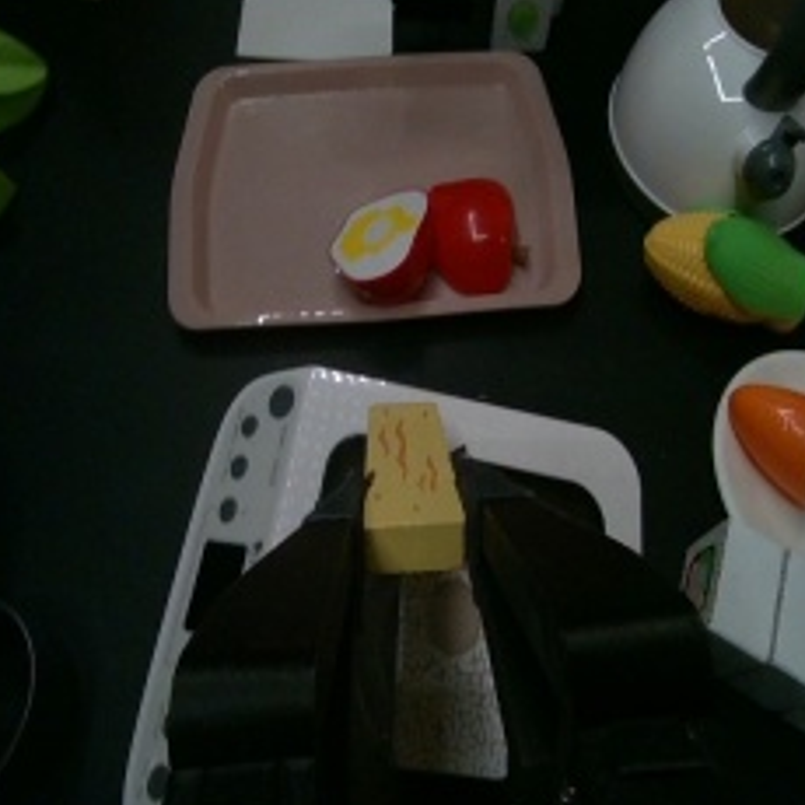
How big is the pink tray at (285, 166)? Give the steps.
True span ~ 22.7 cm
Opposite edges: (173, 202), (568, 177)
Apparent span = sqrt((568 - 173)**2 + (202 - 177)**2) = 396 px
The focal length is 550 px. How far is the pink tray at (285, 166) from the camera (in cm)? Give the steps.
Distance from the camera = focal length * true span / apparent span = 550 * 22.7 / 396 = 31.5 cm
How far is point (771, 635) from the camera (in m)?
0.200
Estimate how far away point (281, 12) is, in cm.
38.4
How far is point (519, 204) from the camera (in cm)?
32.3
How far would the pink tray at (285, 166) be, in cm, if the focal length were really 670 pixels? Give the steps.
Distance from the camera = focal length * true span / apparent span = 670 * 22.7 / 396 = 38.4 cm
